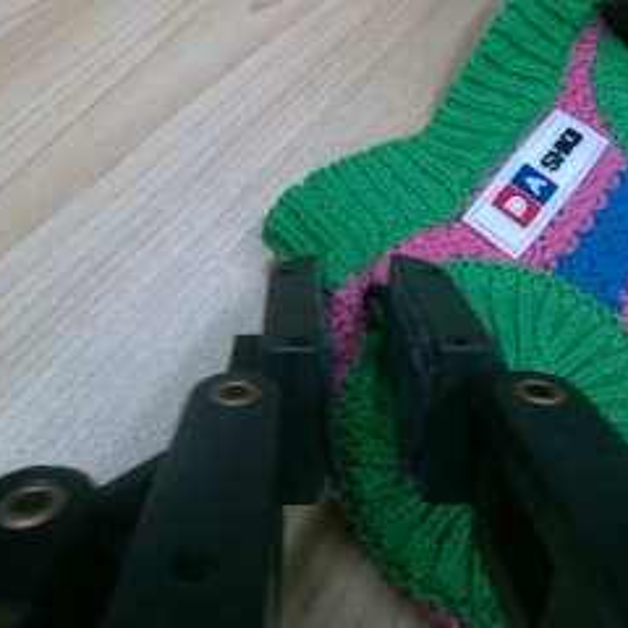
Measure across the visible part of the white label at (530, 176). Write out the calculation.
Real size ≈ 1.5 cm
Endpoints: (508, 160), (565, 202)
Size in the image = √((565 - 508)² + (202 - 160)²) = 71 px
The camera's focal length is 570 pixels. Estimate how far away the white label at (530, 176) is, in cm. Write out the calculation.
Distance from the camera = focal length · real size / size in the image = 570 · 1.5 / 71 = 12.0 cm
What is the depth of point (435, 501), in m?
0.082
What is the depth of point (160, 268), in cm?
11.9
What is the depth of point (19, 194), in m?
0.124
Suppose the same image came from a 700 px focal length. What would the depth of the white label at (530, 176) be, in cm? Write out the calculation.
Distance from the camera = focal length · real size / size in the image = 700 · 1.5 / 71 = 14.8 cm
